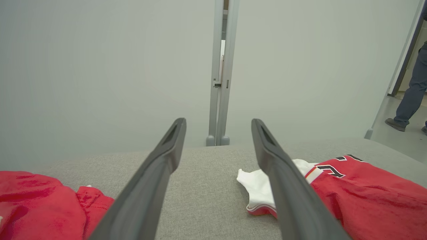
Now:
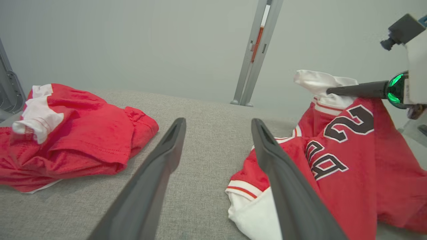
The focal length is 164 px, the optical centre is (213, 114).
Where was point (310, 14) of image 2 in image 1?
[260, 48]
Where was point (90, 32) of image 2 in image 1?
[47, 95]
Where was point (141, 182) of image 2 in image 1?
on the gripper
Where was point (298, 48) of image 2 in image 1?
[257, 78]
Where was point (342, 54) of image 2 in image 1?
[297, 76]
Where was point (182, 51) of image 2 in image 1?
[148, 98]
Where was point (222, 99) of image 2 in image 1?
[196, 136]
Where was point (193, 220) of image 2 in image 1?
out of view
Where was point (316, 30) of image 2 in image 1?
[269, 60]
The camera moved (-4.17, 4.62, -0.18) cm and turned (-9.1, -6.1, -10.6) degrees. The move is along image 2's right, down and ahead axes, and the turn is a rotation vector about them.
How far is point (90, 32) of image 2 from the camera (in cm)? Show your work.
Same point in image 1: (47, 95)
Lens distortion: too large to triangulate
Depth by eye: about 59.6 cm
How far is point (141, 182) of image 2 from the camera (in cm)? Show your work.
Same point in image 1: it moves with the camera, so can't triangulate
Depth by eye: about 6.2 cm
